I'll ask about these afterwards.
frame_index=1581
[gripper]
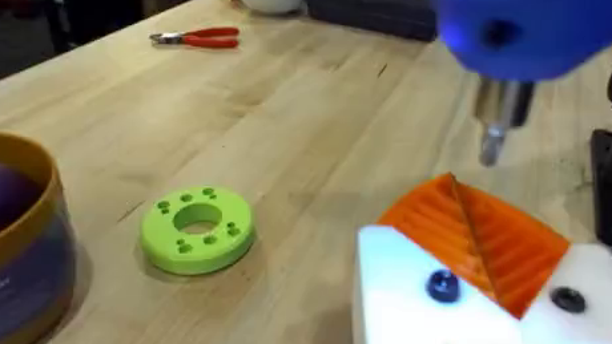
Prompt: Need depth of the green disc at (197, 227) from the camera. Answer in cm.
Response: About 40.9 centimeters

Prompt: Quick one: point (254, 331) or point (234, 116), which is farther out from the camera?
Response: Point (234, 116)

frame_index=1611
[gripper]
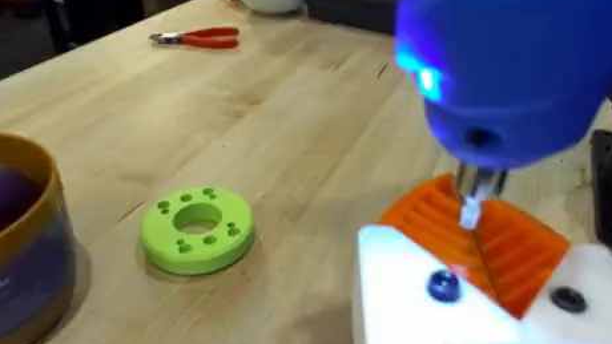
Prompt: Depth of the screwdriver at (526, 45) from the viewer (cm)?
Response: About 7.4 centimeters

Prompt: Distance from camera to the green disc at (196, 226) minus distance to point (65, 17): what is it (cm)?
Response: About -248.0 centimeters

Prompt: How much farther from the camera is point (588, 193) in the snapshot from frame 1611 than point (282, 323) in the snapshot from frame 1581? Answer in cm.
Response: 12.1 centimeters

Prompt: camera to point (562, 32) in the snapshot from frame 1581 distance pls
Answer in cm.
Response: About 7.3 centimeters

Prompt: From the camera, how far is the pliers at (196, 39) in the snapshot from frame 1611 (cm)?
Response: About 74.3 centimeters

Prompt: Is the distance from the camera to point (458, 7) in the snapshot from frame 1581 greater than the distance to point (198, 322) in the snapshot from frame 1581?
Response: No

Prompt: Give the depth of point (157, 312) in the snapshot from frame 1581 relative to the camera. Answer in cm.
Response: About 34.4 centimeters

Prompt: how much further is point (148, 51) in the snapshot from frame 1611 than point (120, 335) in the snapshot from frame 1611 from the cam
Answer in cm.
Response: About 39.3 centimeters

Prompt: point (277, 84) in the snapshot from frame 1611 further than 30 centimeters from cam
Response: Yes

